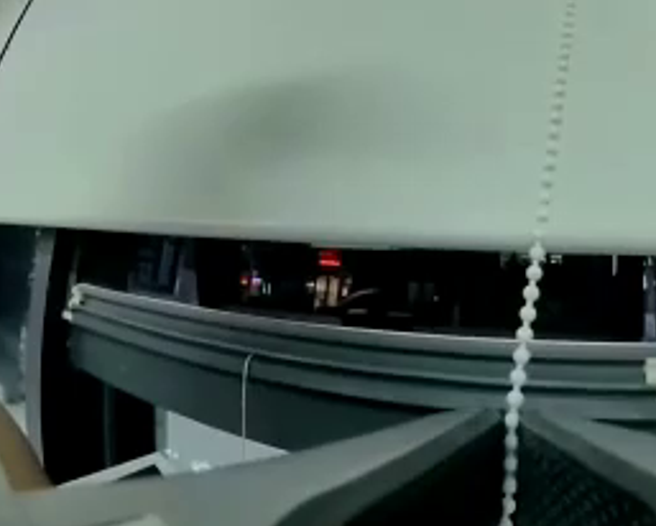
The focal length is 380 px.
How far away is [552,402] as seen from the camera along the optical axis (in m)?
0.258

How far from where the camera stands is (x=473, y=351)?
1.003ft

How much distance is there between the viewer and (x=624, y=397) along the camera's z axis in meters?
0.229

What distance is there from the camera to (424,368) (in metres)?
0.324

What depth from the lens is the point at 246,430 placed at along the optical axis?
1.397ft

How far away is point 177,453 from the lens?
48.0cm

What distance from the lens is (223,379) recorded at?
0.445m
